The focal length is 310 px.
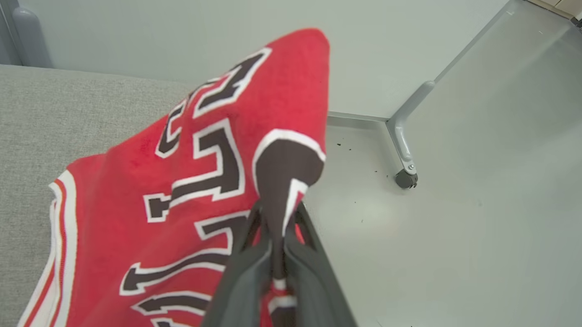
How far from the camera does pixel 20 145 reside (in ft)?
0.806

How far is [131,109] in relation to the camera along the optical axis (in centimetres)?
31.5

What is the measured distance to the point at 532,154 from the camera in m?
1.436

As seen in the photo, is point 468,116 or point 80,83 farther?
point 468,116

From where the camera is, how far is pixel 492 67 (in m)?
1.876

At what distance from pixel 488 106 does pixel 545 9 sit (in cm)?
280.6

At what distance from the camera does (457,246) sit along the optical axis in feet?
3.118

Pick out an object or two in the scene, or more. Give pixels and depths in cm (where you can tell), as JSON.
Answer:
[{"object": "garment", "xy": [218, 170]}, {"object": "pale floor", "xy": [491, 238], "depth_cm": 101.9}]

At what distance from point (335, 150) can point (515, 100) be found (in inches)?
52.47

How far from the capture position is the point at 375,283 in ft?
2.543

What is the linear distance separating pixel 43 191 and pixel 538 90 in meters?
2.413

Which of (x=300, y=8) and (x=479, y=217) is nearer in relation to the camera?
(x=300, y=8)

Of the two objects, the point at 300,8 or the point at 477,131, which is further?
the point at 477,131

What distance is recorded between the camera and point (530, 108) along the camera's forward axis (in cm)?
172.1

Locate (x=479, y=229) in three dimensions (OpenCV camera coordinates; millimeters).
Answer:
(616, 218, 1027)

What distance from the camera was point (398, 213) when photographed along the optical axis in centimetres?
94.0

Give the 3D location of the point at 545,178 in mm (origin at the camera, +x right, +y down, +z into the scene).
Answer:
(1088, 64, 1359)

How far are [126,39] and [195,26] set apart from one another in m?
0.125
